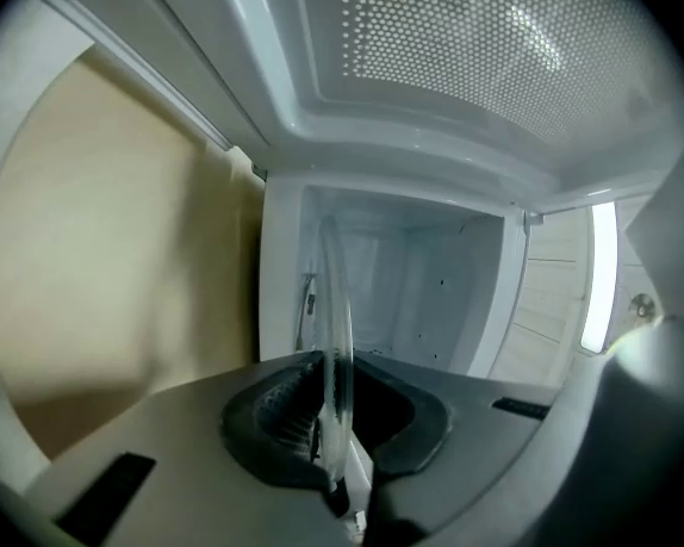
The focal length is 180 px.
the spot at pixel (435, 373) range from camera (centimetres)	7.4
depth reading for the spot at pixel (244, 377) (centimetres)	7.0
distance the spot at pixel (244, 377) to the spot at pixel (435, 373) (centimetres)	8.8
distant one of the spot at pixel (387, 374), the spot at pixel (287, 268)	spot at pixel (287, 268)
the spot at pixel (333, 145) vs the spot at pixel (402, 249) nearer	spot at pixel (333, 145)
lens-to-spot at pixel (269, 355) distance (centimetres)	12.6
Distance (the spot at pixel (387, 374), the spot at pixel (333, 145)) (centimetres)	10.5
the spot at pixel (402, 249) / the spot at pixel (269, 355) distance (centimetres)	27.8
